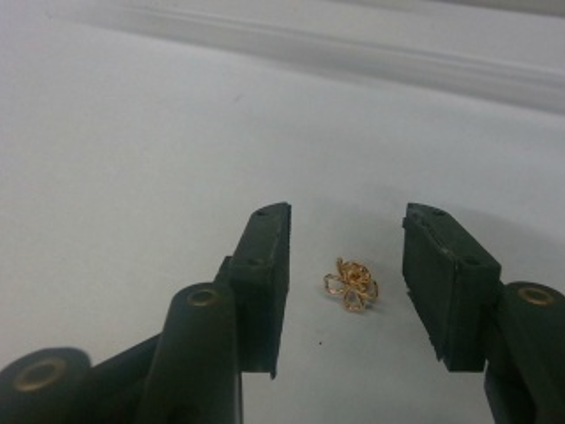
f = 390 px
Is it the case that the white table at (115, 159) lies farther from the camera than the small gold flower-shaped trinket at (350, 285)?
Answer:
yep
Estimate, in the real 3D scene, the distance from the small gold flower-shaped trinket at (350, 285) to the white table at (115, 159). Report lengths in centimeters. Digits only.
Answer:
11.5
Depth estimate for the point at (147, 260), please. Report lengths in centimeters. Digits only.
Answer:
15.8
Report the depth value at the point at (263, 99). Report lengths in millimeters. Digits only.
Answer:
162
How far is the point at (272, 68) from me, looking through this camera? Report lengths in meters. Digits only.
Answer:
0.164
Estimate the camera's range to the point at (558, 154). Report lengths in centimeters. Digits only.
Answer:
12.6
